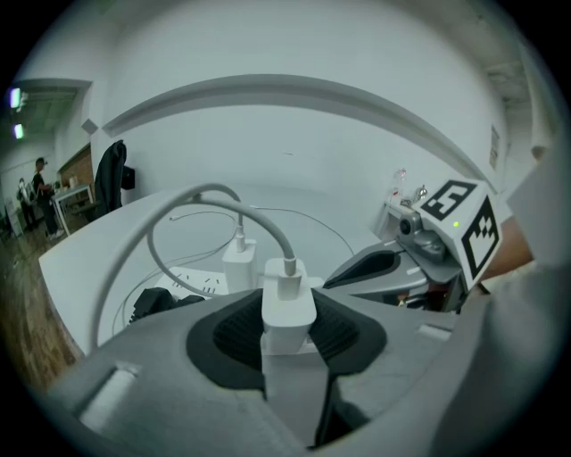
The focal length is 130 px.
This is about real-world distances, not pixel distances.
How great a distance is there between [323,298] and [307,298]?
0.010 metres

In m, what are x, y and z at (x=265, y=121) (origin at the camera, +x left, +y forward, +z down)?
(0.145, 0.827, -0.768)

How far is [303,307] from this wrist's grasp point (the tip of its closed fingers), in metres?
0.035

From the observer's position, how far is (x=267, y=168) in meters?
0.973

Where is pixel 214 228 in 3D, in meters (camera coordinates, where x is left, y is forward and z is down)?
(0.185, 0.329, 0.004)

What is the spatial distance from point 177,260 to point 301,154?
3.211ft

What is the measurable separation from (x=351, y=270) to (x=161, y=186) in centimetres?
170.7

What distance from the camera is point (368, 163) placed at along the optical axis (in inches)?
35.17

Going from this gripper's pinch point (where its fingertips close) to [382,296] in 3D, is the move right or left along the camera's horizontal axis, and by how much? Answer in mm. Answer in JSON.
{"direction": "right", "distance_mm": 77}

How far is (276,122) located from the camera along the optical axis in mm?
827

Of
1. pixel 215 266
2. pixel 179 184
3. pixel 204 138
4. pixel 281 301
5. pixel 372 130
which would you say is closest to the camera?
pixel 281 301

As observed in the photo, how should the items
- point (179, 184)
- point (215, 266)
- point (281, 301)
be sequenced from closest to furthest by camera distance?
point (281, 301) < point (215, 266) < point (179, 184)

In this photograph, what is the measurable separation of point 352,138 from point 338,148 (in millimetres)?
137

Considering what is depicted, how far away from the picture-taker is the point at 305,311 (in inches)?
2.89

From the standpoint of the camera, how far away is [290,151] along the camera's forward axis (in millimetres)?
910

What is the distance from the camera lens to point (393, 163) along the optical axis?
2.840 feet

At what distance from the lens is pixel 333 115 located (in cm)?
77.2

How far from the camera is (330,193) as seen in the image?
1019mm

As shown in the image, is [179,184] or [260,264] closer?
[260,264]

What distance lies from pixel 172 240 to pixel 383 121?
1.402m

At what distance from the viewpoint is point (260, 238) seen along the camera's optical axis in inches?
12.47

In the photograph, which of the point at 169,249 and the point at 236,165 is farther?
the point at 236,165

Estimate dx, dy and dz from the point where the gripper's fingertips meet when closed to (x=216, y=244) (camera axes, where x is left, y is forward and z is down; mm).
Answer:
(158, 163, -17)

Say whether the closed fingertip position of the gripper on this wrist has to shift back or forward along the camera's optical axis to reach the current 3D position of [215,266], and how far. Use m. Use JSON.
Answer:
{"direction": "forward", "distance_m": 0.106}

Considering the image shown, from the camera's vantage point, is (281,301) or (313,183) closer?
(281,301)

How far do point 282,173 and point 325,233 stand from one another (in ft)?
2.473

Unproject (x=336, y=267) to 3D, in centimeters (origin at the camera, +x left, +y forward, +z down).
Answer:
(-10.3, 25.4, 8.0)
